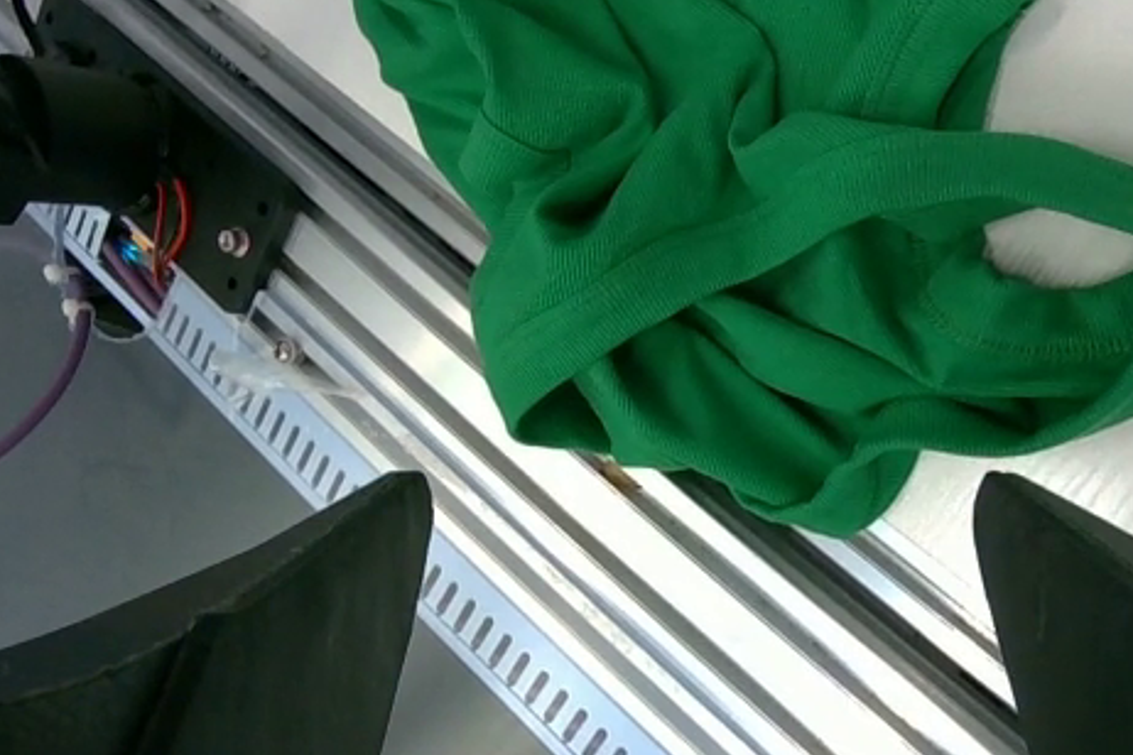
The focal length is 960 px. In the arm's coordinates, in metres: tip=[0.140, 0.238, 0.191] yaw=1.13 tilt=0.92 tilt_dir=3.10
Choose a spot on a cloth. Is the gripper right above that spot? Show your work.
Cloth: at (687, 15)
Where the gripper would land: (946, 408)
Gap right in the image: about -0.087 m
Gap up in the image: about 0.130 m
Image right, in the arm's axes = (cos(yaw), sin(yaw)) = (cos(1.13), sin(1.13)) = (0.427, 0.904)
Image up, in the arm's axes = (-sin(yaw), cos(yaw)) = (-0.904, 0.427)
Move = gap right * image right + gap up * image up = -0.087 * (0.427, 0.904) + 0.130 * (-0.904, 0.427) = (-0.155, -0.023) m
Goal = tip + move = (0.140, 0.238) + (-0.155, -0.023) = (-0.015, 0.215) m
Length of the move = sqrt((-0.155)^2 + (-0.023)^2) = 0.157 m
Lined up (within 0.02 m)? 0.157 >= 0.02, so no
